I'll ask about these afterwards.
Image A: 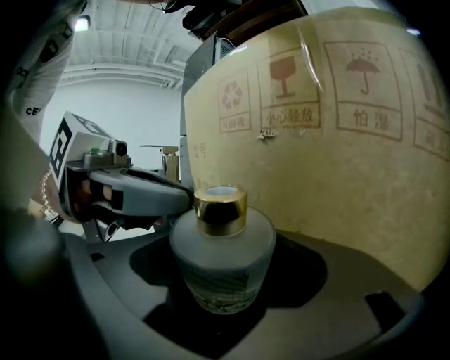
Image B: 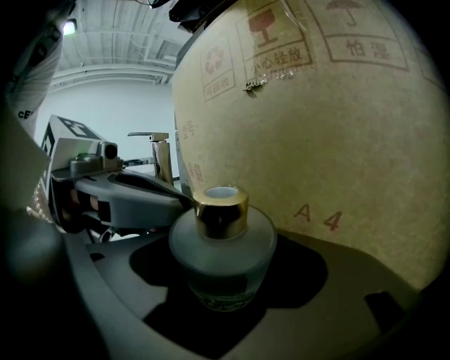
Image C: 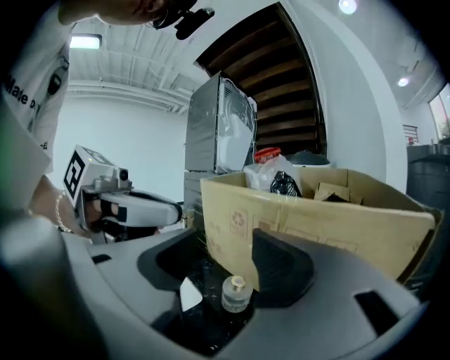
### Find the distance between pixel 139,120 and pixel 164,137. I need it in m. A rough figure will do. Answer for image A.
0.6 m

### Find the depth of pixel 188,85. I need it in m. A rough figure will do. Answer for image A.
0.7 m

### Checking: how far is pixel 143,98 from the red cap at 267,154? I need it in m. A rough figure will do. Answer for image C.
2.7 m

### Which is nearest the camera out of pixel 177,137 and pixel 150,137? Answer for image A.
pixel 150,137

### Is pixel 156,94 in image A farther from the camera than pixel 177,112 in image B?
yes

